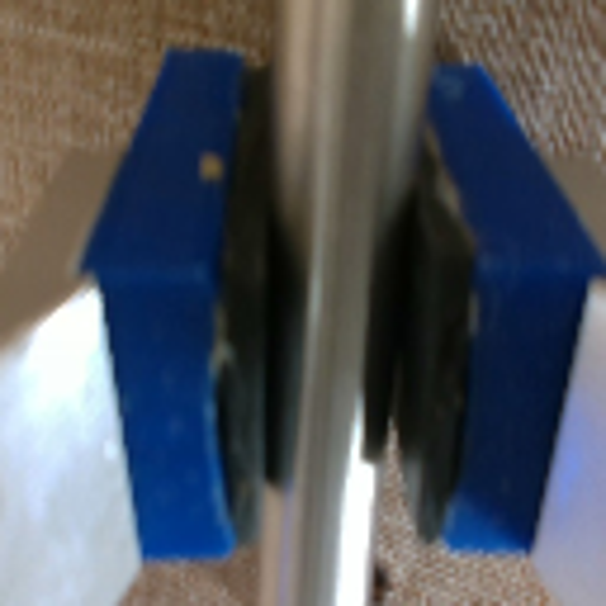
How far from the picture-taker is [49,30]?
0.798ft

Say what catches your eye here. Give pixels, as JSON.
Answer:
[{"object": "thin silver bar handle", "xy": [357, 144]}]

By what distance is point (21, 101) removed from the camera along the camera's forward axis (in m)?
0.25

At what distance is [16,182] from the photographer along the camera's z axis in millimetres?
259

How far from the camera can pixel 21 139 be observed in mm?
255

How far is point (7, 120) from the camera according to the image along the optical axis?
0.834 feet
